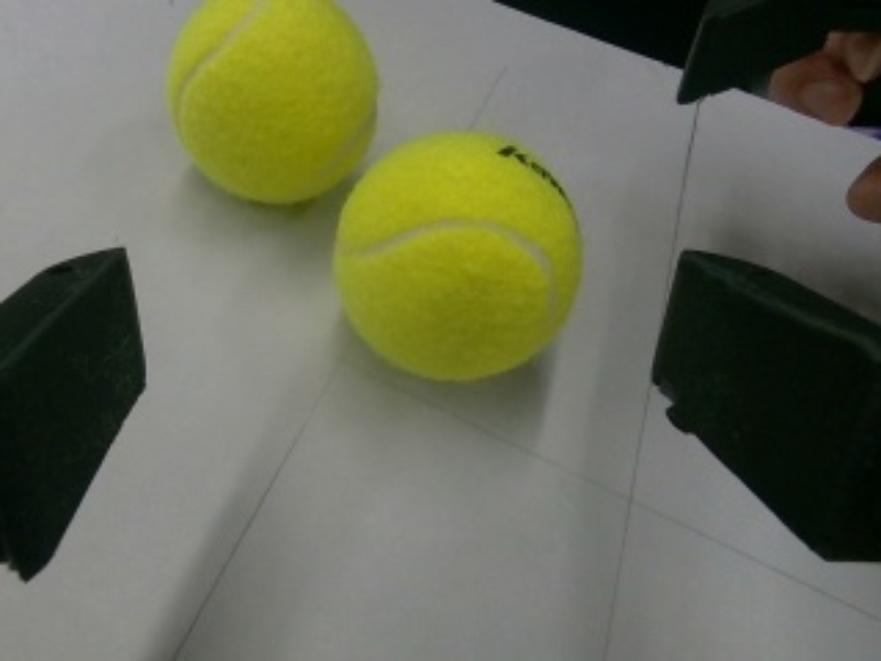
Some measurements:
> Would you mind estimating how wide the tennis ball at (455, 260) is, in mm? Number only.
61
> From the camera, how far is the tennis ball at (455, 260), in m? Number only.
0.135
